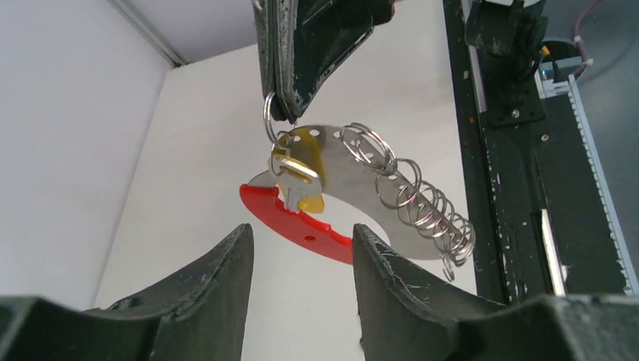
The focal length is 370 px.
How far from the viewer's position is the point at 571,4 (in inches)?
23.57

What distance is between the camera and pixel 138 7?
871 millimetres

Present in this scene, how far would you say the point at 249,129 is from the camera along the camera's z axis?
761 mm

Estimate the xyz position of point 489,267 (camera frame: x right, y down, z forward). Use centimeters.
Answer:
(22.2, 11.4, 48.0)

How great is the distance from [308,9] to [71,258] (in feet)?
2.470

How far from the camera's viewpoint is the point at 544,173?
0.497 meters

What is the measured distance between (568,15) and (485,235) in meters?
0.386

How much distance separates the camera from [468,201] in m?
0.527

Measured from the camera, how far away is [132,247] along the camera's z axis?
74.0 centimetres

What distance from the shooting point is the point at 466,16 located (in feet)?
2.214

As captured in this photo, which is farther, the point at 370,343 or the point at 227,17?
the point at 227,17

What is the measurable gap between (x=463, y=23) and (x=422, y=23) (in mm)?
74

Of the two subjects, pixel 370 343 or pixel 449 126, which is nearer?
pixel 370 343

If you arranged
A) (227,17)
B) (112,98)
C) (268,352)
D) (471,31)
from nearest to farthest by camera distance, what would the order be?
1. (471,31)
2. (268,352)
3. (112,98)
4. (227,17)

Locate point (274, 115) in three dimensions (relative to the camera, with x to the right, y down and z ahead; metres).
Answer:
(-0.018, -0.025, 0.142)

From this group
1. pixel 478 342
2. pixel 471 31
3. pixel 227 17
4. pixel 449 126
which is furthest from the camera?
pixel 227 17

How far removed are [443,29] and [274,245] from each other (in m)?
0.499

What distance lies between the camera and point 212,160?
764 mm

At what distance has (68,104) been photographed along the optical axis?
2.356 feet

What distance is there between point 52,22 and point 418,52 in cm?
71.7

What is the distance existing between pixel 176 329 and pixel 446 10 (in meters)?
0.775

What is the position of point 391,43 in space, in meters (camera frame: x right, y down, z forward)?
(0.138, -0.265, 0.716)
